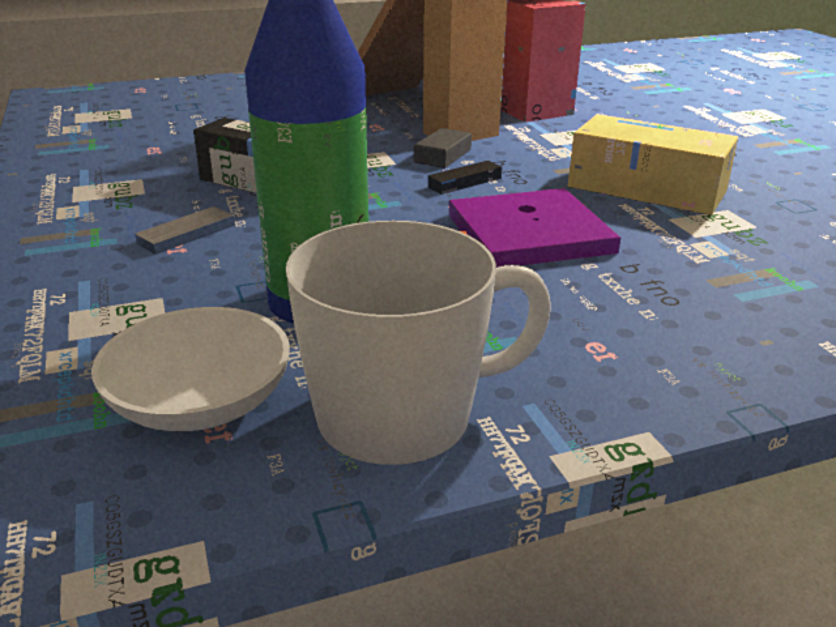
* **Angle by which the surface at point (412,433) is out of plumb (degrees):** 8
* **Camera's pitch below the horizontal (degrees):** 31
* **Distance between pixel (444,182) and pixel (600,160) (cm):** 12
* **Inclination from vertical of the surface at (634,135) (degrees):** 89
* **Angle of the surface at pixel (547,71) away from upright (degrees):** 0
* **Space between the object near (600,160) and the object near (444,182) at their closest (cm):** 5
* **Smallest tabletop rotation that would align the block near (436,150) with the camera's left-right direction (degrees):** 63
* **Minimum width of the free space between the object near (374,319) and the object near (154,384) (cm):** 1
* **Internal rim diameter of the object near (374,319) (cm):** 9
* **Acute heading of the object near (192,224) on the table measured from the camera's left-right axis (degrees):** 48
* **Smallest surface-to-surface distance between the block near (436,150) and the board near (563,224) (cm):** 9
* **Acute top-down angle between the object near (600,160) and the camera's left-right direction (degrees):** 29
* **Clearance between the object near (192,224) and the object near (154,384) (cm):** 13
